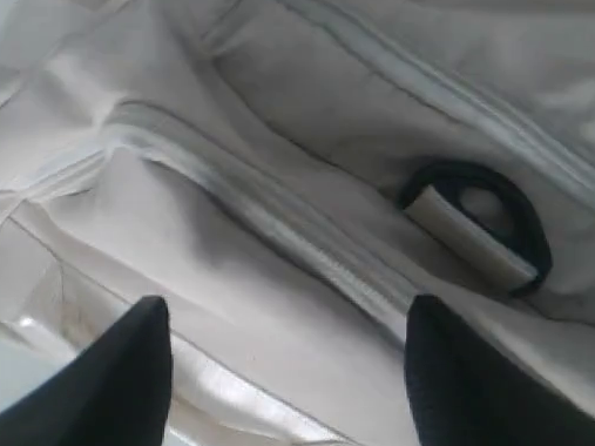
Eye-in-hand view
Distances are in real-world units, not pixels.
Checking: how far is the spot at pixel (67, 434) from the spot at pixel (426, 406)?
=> Roughly 6.5 centimetres.
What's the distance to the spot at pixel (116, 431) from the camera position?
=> Maybe 9.0 centimetres.
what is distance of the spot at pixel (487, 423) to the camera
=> The depth is 8.3 centimetres.
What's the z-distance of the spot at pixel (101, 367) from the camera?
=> I'd estimate 8.9 centimetres.
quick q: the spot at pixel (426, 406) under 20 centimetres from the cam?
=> yes
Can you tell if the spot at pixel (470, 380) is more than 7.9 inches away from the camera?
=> no
